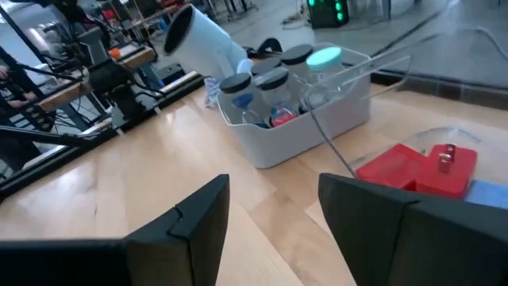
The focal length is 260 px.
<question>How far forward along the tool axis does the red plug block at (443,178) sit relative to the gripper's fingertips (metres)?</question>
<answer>0.066 m</answer>
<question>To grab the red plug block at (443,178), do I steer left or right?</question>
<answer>Right</answer>
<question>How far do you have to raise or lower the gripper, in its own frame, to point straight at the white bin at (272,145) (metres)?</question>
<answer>0.062 m down</answer>
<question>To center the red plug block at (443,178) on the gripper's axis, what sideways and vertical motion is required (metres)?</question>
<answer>0.124 m to the right, 0.031 m down</answer>
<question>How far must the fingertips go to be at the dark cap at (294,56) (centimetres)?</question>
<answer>28.0 cm</answer>
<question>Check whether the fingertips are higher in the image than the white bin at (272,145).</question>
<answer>No</answer>
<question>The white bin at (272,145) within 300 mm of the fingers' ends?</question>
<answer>Yes</answer>
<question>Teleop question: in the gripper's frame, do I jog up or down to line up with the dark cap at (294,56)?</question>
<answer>Up</answer>
